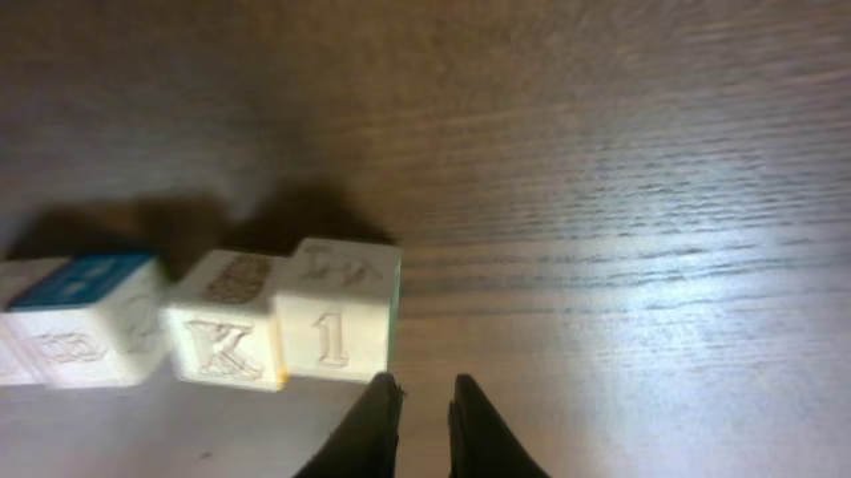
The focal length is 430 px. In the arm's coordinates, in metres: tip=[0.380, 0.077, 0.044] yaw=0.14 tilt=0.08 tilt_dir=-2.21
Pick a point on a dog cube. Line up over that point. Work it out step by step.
Dog cube: pixel (338, 279)
Where the gripper would land: (431, 270)
Error right in the image ≈ -0.025 m
Error up in the image ≈ 0.010 m (as if seen from straight overhead; perspective puts the point's pixel below the landing spot)
Image right, in the arm's axes = (cos(yaw), sin(yaw)) = (cos(0.14), sin(0.14)) = (0.990, 0.140)
Image up, in the arm's axes = (-sin(yaw), cos(yaw)) = (-0.140, 0.990)
Move = error right × image right + error up × image up = -0.025 × (0.990, 0.140) + 0.010 × (-0.140, 0.990) = (-0.026, 0.006) m
New position = tip + move = (0.380, 0.077) + (-0.026, 0.006) = (0.354, 0.083) m
Length of the move = √((-0.026)² + 0.006²) = 0.027 m
Already lined up (within 0.02 m)? 0.027 ≥ 0.02, so no
